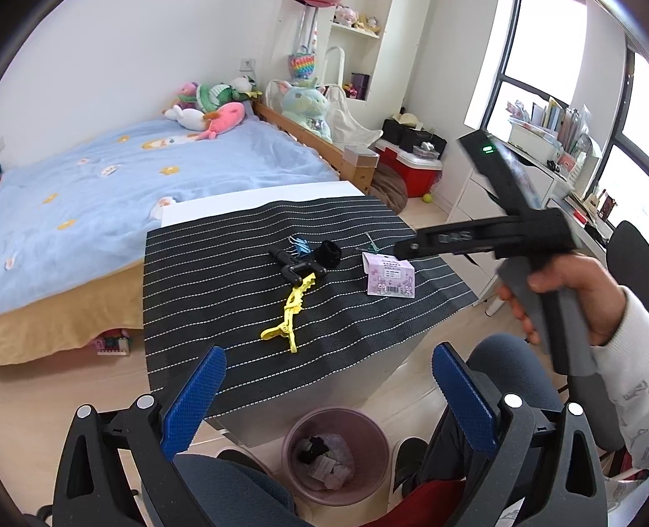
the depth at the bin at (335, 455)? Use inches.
20 in
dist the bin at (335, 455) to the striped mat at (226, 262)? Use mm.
531 mm
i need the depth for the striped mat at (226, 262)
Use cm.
31 cm
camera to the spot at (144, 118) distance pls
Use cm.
100 cm
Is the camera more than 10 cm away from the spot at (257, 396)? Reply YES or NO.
YES
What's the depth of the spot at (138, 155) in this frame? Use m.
0.75 m
